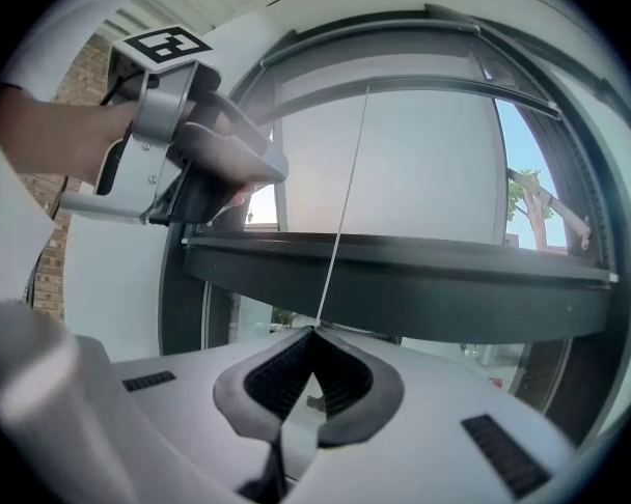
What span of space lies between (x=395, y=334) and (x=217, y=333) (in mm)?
519

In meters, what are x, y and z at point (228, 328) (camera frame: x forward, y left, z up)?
(0.460, 0.291, -0.258)

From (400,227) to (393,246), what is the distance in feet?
1.220

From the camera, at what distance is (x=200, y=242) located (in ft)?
0.926

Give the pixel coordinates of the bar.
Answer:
(451,89)

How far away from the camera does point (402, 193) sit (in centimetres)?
43.2

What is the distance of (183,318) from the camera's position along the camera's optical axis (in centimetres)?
33.4

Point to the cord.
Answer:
[344,211]

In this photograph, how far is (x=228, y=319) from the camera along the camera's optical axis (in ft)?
1.512

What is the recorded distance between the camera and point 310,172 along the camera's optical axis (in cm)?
53.5

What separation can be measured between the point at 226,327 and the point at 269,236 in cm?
43.2

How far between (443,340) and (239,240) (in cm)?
29.2

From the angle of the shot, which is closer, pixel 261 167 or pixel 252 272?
pixel 261 167

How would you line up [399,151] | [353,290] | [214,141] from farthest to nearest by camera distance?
[399,151], [353,290], [214,141]

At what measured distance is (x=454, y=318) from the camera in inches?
4.61

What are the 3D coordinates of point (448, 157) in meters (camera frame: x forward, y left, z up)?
(0.343, -0.402, 0.285)

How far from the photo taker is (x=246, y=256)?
0.231 metres

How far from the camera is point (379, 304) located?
15.0 cm

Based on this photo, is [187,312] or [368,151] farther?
[368,151]
